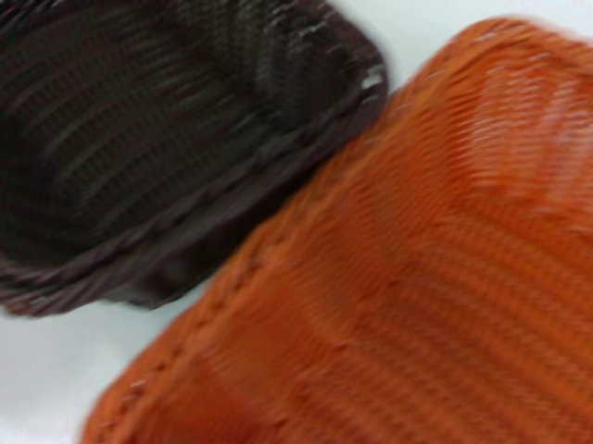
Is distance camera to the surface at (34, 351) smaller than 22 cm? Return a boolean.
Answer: False
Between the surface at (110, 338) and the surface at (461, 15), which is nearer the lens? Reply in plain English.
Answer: The closer one is the surface at (110, 338).
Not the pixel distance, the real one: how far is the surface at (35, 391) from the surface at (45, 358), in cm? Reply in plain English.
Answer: ~2.2 cm
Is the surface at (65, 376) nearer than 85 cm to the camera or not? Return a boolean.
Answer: True
